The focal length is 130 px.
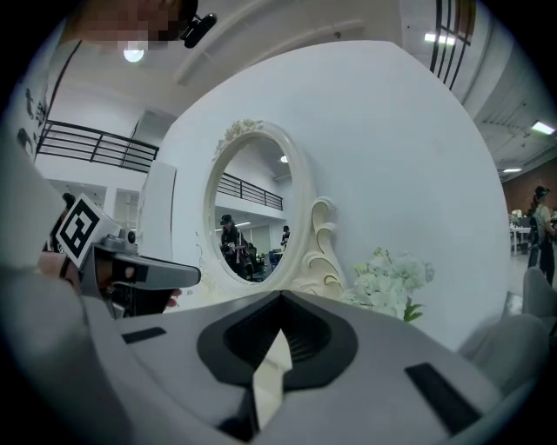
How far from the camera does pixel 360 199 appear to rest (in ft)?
0.932

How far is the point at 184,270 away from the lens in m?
0.132

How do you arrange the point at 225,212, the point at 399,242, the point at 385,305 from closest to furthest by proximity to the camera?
1. the point at 385,305
2. the point at 399,242
3. the point at 225,212

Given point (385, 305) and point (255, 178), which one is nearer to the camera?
point (385, 305)

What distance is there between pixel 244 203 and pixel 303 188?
0.257 meters

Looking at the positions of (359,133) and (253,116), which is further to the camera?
(253,116)

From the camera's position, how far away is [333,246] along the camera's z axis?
0.990 ft

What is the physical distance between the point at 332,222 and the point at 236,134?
1.694ft

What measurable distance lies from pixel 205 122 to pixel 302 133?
91.7cm

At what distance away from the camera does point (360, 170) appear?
0.287 m

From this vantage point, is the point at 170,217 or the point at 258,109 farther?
the point at 170,217

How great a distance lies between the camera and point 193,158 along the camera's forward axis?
79.5 cm

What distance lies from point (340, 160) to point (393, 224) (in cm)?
20.8

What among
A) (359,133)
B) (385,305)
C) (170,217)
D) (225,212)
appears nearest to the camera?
(385,305)

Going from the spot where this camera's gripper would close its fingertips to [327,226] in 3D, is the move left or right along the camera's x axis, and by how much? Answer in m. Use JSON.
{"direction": "right", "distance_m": 0.113}

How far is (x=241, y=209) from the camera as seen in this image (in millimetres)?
497

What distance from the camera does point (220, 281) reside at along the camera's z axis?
1.558ft

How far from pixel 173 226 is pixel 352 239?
4.101 ft

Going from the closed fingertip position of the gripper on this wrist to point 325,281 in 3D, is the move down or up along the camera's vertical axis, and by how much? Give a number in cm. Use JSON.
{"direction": "down", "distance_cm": 8.1}

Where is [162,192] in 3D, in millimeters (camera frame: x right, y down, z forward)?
(-1079, -291, 949)

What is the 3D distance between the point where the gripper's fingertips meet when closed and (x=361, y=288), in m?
0.167

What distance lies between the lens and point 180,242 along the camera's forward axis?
2.657 ft

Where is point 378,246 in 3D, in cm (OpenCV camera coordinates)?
(22.3, 5.1, 25.8)

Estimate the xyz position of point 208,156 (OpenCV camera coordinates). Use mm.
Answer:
(-418, -392, 661)

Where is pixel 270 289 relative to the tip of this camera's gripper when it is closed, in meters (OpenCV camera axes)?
(-0.021, 0.132, 0.241)

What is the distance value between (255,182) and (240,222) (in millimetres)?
158

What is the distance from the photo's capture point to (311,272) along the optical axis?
30.4 centimetres
